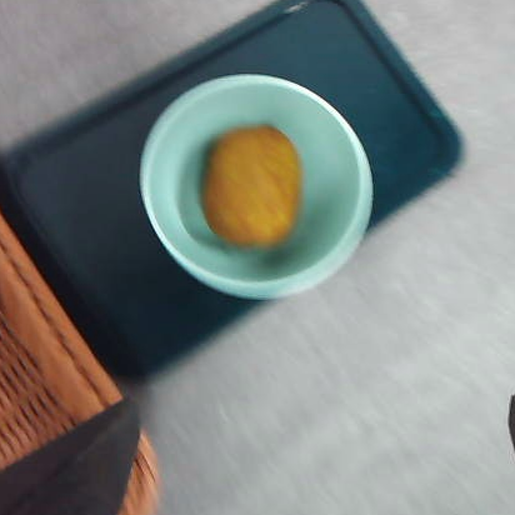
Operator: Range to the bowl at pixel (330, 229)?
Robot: Maybe 32.9 cm.
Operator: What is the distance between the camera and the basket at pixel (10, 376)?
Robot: It's about 31.9 cm away.
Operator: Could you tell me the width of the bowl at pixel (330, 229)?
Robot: I'd estimate 12.9 cm.
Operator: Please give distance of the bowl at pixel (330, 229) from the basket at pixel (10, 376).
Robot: Straight line: 19.8 cm.
